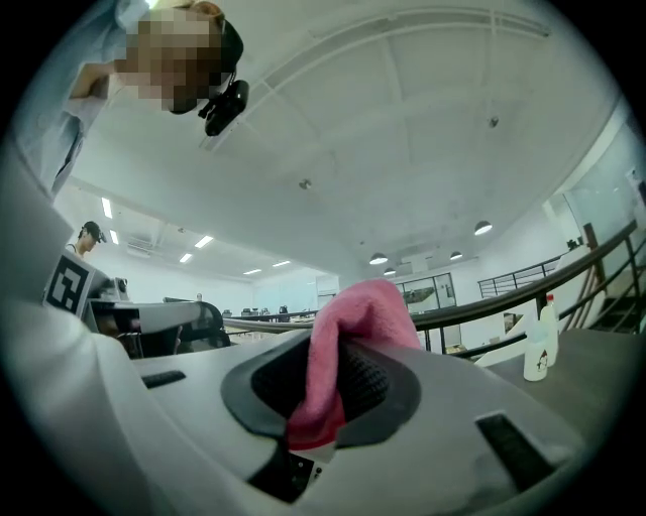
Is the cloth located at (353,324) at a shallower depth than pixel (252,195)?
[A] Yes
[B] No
A
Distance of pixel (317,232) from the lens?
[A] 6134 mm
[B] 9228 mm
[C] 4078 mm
C
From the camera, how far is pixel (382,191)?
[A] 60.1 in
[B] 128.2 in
B
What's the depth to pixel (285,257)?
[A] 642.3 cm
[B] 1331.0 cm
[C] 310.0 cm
C
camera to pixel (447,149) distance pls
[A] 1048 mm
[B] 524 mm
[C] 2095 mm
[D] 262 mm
C
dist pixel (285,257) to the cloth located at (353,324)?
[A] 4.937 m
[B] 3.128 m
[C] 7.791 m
B
